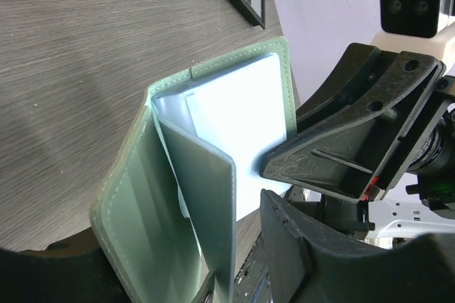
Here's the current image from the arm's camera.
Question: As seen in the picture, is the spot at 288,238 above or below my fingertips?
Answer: Below

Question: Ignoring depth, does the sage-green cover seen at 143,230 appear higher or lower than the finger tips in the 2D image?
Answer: Lower

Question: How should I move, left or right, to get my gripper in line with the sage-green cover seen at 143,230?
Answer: Left

